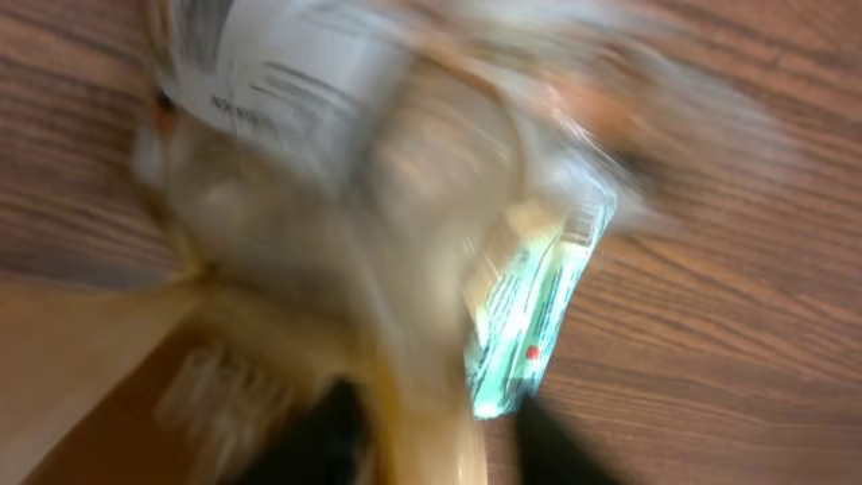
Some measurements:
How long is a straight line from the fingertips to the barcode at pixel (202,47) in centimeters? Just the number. 13.0
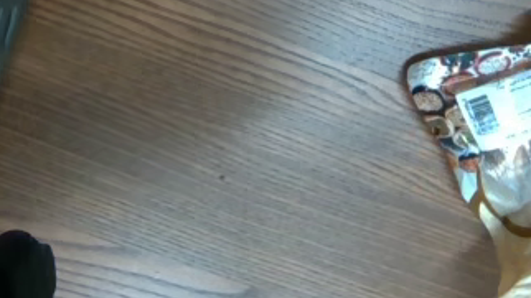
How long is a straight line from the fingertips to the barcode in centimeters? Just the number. 25.1
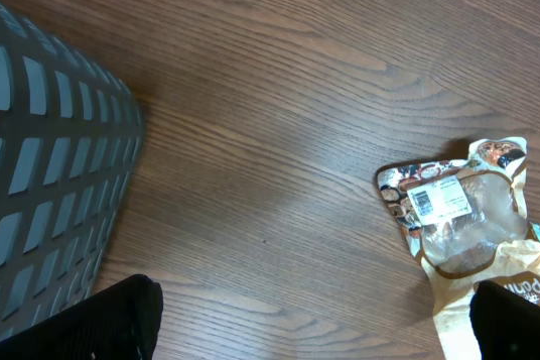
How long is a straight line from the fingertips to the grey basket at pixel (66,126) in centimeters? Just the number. 15.3
